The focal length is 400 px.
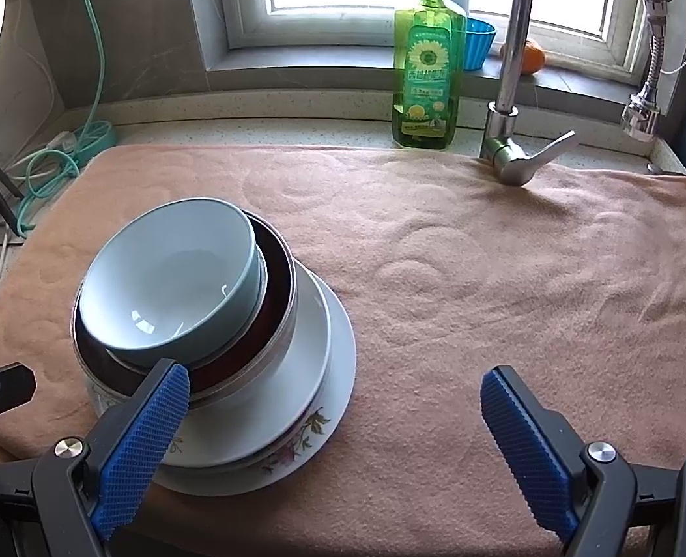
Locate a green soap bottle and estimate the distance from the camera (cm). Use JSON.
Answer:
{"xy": [428, 67], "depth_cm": 43.9}

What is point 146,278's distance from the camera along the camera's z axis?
0.231 metres

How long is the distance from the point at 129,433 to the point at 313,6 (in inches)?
28.79

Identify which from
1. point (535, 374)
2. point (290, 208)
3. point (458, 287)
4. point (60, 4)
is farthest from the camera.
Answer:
point (60, 4)

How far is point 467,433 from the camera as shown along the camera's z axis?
0.261m

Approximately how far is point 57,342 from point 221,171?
276mm

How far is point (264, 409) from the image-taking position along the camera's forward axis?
8.66 inches

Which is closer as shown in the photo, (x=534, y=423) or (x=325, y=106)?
(x=534, y=423)

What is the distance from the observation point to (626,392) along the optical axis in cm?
26.5

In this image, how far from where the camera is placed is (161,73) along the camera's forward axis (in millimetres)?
573

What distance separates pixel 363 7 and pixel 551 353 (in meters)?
0.615

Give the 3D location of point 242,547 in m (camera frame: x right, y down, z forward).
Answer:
(-0.067, 0.187, 0.225)

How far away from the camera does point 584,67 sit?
55.5cm

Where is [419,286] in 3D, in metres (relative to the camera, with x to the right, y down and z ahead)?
(0.066, 0.008, 0.344)

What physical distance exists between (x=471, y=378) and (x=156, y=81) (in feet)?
2.181

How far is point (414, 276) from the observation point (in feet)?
1.146

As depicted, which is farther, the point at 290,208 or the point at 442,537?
the point at 290,208

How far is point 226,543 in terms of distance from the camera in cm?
22.6

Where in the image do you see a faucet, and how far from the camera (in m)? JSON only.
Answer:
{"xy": [519, 41], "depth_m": 0.340}
